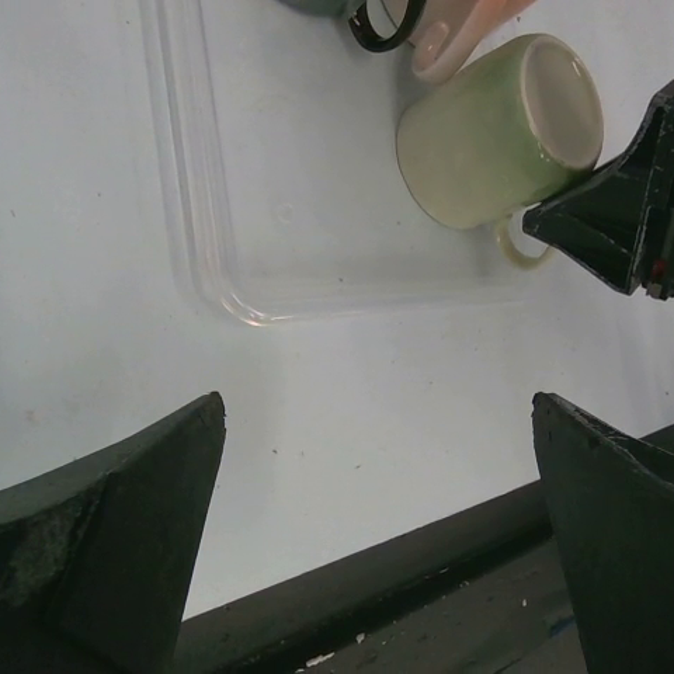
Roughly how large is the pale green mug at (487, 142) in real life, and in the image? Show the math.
Actual size ≈ 11.8 cm
Endpoints: (407, 188), (593, 82)
Apparent size = √((593 − 407)² + (188 − 82)²) = 214 px
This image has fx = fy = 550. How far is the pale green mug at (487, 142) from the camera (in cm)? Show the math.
Distance from the camera = focal length × actual size / apparent size = 550 × 11.8 / 214 = 30.3 cm
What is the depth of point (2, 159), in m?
0.207
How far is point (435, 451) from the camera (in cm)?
32.5
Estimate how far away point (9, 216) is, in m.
0.207
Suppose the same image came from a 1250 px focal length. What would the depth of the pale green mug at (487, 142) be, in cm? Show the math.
Distance from the camera = focal length × actual size / apparent size = 1250 × 11.8 / 214 = 68.9 cm
